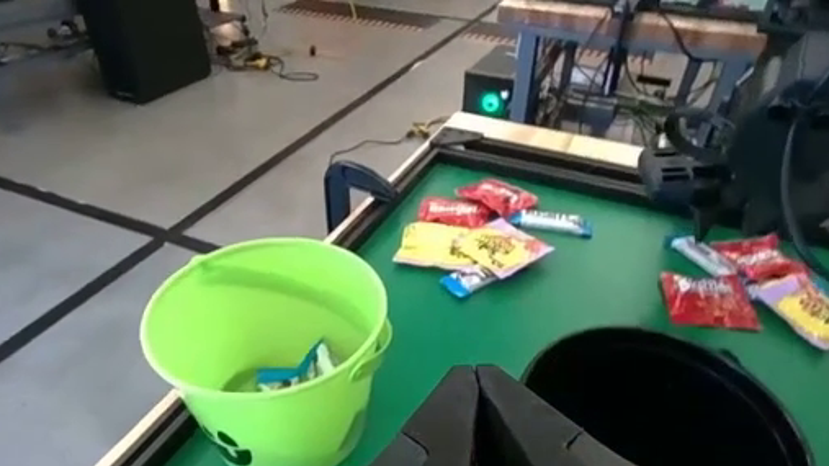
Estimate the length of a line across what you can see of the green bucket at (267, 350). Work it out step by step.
Actual span ≈ 13.8 cm
Opposite edges: (194, 416), (378, 275)
Apparent span = √((378 - 194)² + (416 - 275)²) = 232 px
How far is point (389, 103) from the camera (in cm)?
317.7
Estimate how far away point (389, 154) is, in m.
2.672
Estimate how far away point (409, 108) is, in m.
3.143
